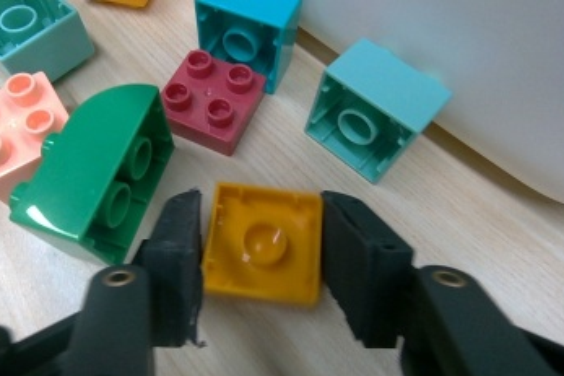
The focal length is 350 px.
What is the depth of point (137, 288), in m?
0.063
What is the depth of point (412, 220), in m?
0.116
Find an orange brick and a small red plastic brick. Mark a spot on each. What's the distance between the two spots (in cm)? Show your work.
Orange brick: pixel (4, 121), depth ≈ 10.9 cm
Small red plastic brick: pixel (212, 93), depth ≈ 12.5 cm
Offset across the image ≈ 6.5 cm
Depth offset = 12.5 - 10.9 = 1.6 cm
Total distance = √(offset across the image² + depth offset²) = √(6.5² + 1.6²) = 6.7 cm
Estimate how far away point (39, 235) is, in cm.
8.9
